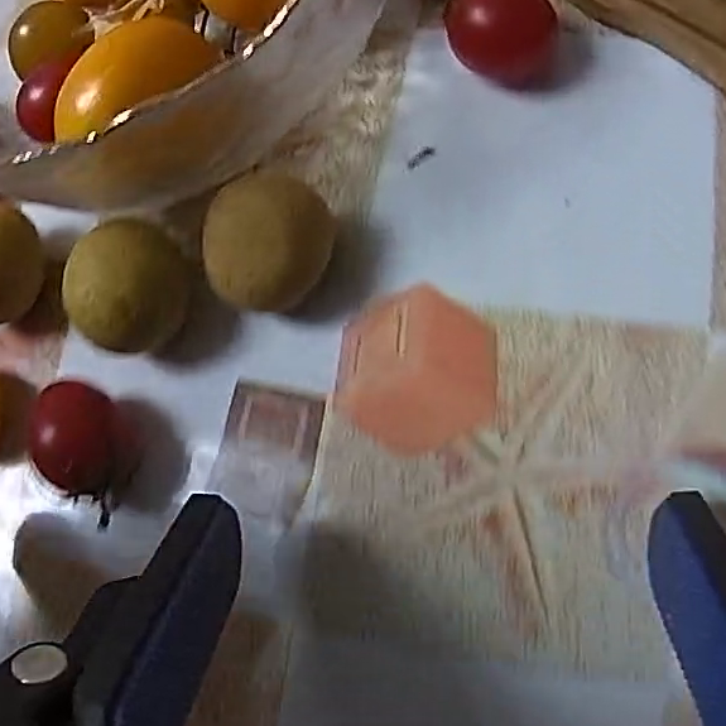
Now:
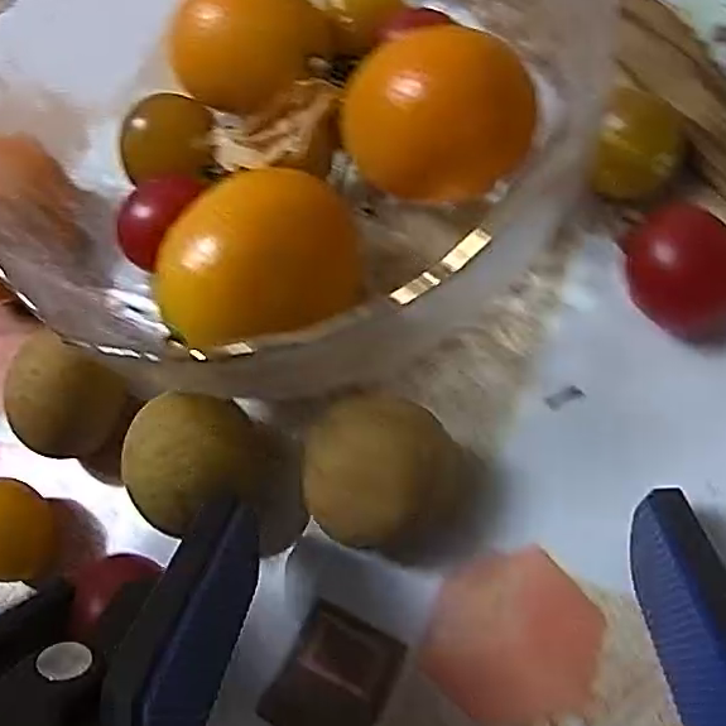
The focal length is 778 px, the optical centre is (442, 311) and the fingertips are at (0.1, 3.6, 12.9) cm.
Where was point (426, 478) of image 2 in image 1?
[305, 226]
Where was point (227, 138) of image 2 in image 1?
[101, 21]
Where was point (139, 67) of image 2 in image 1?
out of view
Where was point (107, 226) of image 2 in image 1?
[10, 121]
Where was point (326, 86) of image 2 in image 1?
out of view
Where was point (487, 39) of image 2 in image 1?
out of view
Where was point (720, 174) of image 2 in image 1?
out of view
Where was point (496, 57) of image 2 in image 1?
out of view
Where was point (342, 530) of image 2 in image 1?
[241, 286]
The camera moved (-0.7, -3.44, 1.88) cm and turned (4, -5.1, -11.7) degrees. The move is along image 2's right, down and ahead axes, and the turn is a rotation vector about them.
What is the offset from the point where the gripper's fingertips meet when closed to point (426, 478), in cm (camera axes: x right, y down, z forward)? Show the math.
Same point in image 1: (305, 226)
Lens distortion: small
With the camera's turn undone = (305, 226) rotated by (-4, 5.1, 11.7) degrees = (390, 262)
Disparity in y = 262 - 478 = -216 px
Pixels from centre = 262 - 311 = -49 px
Depth = (focal length * move down - pixels from centre * move ahead) / disparity = (778 * (-3.44) - (-49) * 1.88) / (-216) = (-2676.32 - (-92.12)) / (-216) = -2584.2 / (-216) = 12.0 cm
Right of the camera = (x - centre x) * depth / focal length = (426 - 442) * 12.0 / 778 = -0.2 cm
Down from the camera = (y - centre y) * depth / focal length = (478 - 311) * 12.0 / 778 = 2.6 cm
Offset = (right, down, depth) - fingertips = (-0.2, 2.6, 12.0) - (0.1, 3.6, 12.9) = (-0.3, -1.0, -0.9) cm
Between the fingers? maybe
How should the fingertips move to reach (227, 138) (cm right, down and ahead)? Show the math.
Same point in image 1: (101, 21)
Lens distortion: too large to triangulate
Depth ≈ 15.3 cm
Right of the camera ≈ -4.4 cm
Down from the camera ≈ -3.6 cm
Offset = (right, down, depth) - fingertips = (-4.4, -3.6, 15.3) - (0.1, 3.6, 12.9) = (-4.5, -7.2, 2.4) cm
Between the fingers? no
